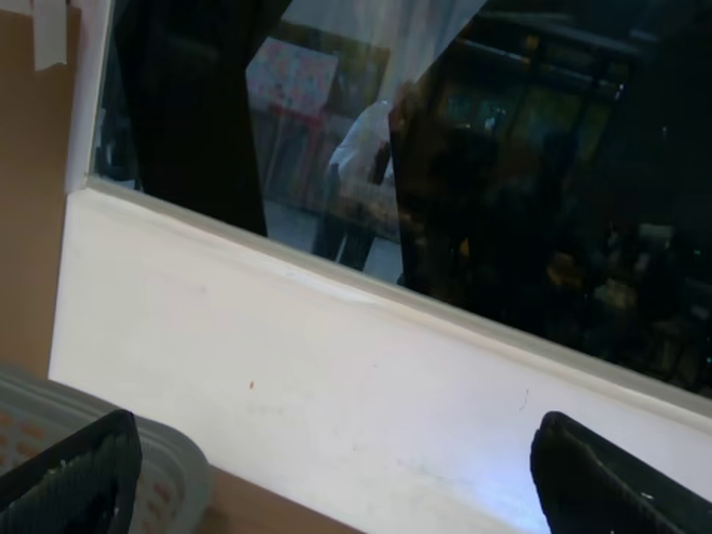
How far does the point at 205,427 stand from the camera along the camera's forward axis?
2.469 ft

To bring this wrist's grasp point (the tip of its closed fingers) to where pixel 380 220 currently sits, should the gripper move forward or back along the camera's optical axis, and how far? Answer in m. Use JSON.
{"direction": "forward", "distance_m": 0.549}

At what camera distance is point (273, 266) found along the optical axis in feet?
2.17

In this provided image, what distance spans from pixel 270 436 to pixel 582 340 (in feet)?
1.53

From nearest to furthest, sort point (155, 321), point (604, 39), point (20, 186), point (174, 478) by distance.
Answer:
1. point (174, 478)
2. point (604, 39)
3. point (20, 186)
4. point (155, 321)

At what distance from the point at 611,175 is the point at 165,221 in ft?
1.92

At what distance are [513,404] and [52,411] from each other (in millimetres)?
538

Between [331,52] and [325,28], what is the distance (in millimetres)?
28

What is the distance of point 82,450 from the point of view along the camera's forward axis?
74 mm

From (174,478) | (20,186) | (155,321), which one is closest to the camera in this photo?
(174,478)

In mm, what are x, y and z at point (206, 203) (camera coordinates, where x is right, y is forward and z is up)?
(-214, 679, 90)

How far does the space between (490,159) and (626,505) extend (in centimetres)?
57.2

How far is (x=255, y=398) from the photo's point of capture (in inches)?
28.36

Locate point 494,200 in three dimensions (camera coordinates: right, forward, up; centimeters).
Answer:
(17.3, 61.3, 8.3)

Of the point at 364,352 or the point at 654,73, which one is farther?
the point at 364,352

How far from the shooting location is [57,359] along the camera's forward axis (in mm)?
772

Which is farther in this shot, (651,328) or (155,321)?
(155,321)

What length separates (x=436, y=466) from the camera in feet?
2.28

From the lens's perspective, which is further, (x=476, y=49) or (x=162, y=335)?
(x=162, y=335)

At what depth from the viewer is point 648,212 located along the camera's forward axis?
589 millimetres

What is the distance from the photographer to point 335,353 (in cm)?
67.8

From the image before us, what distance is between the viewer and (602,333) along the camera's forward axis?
0.64 meters

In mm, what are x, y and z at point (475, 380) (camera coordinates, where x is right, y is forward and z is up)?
(159, 652, -152)

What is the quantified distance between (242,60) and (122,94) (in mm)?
186

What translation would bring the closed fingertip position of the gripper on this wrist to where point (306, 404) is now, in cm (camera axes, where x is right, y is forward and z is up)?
(-6.8, 61.3, -16.8)

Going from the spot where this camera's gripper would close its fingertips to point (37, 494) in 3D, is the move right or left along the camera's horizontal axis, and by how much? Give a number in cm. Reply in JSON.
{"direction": "left", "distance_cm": 3.8}

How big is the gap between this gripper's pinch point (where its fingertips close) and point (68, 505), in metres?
0.04
